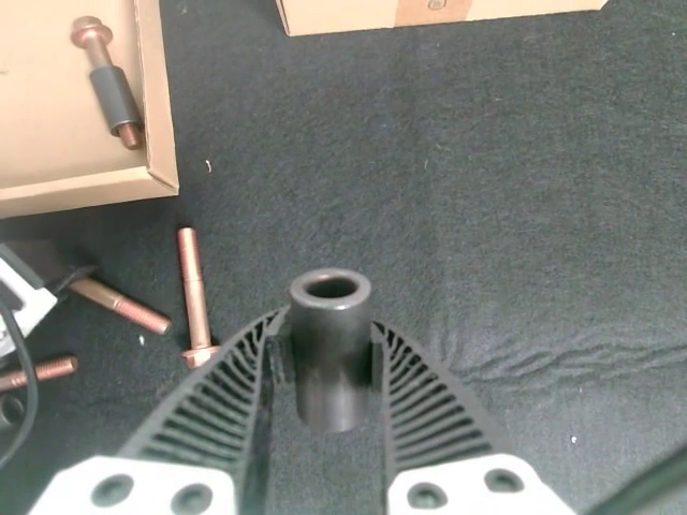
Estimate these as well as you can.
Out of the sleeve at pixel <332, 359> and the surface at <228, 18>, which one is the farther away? surface at <228, 18>
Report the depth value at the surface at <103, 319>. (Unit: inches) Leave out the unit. 10.4
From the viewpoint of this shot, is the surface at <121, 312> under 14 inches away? Yes
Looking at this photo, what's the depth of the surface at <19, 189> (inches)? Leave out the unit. 9.1
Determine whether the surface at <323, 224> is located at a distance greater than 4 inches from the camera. Yes
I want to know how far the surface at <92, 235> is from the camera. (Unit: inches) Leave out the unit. 10.5
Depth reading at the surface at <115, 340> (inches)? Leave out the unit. 10.4
